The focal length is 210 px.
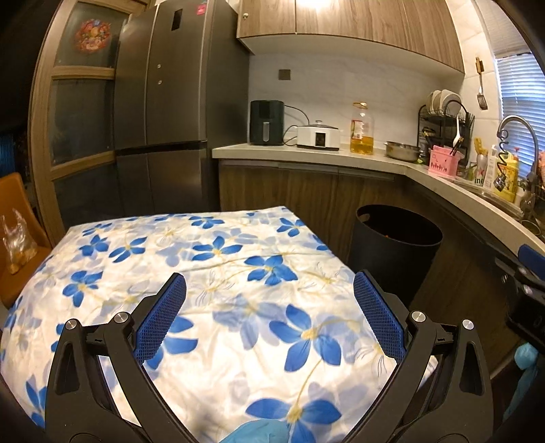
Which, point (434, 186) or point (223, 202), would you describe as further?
point (223, 202)

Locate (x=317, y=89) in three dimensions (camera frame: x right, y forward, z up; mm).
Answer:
(339, 1257, 916)

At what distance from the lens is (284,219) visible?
1.977 feet

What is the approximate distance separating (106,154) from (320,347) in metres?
1.49

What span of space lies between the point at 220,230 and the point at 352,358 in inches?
15.82

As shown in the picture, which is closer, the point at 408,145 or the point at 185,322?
the point at 185,322

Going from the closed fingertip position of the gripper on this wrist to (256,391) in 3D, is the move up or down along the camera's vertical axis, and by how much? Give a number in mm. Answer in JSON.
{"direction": "down", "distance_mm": 160}

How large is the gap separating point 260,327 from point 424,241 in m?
0.45

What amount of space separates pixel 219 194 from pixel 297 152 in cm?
49.7

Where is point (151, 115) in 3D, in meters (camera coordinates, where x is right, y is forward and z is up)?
(-0.631, 0.874, 0.538)

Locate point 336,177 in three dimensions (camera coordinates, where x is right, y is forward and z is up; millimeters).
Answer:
(317, 944, 190)

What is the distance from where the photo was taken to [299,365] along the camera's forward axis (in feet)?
0.67

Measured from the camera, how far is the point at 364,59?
1.07 metres

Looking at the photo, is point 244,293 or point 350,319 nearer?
point 350,319

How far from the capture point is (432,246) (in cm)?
30.6

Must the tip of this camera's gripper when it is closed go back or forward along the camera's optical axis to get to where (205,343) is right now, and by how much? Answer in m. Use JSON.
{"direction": "forward", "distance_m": 0.088}

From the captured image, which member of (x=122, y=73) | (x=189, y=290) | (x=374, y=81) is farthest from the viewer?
(x=374, y=81)

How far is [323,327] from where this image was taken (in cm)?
25.1

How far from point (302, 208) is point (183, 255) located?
2.451 feet

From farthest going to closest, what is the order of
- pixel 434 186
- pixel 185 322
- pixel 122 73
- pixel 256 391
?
pixel 122 73 → pixel 434 186 → pixel 185 322 → pixel 256 391

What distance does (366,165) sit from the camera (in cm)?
87.1

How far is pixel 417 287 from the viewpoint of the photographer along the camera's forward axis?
0.37 meters

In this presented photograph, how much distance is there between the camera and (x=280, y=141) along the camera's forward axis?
1.27m

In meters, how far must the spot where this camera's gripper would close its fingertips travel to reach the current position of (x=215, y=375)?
0.17

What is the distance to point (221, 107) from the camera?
1.02 metres

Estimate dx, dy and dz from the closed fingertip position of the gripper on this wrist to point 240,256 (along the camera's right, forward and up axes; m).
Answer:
(-0.057, 0.263, -0.041)

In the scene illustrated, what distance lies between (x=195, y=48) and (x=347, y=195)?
41.26 inches
